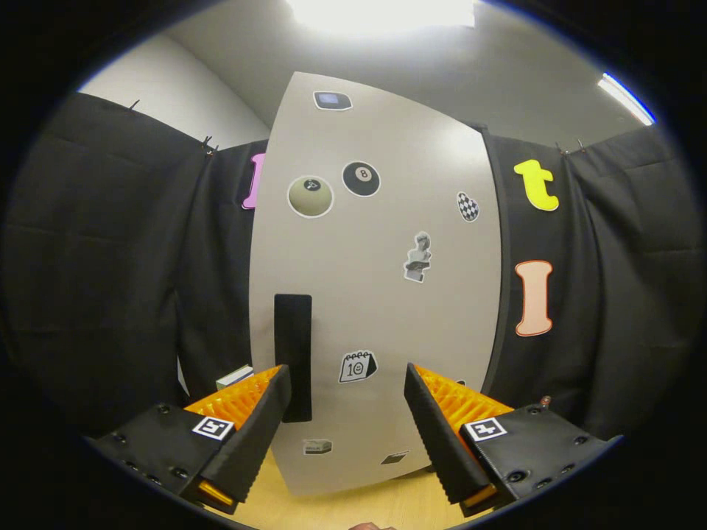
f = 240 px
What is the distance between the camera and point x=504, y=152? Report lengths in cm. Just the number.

74

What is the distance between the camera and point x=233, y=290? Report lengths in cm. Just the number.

77

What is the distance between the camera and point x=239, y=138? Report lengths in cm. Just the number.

170

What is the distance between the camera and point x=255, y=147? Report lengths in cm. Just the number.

84

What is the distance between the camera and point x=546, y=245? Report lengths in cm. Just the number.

67

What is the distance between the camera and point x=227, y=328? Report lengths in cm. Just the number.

75

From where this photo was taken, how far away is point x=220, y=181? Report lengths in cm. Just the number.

84

